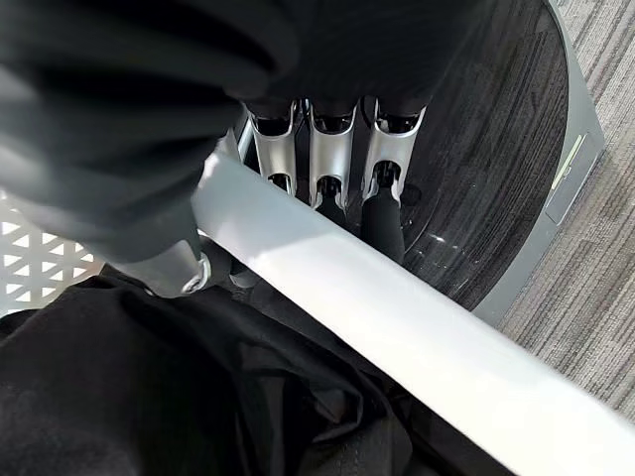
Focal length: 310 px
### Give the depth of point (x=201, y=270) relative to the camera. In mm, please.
99 mm.

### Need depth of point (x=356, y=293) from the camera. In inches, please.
3.8 in.

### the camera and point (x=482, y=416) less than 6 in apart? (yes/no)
Yes.

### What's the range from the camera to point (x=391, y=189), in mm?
137 mm.

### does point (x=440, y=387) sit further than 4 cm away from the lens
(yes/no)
Yes.

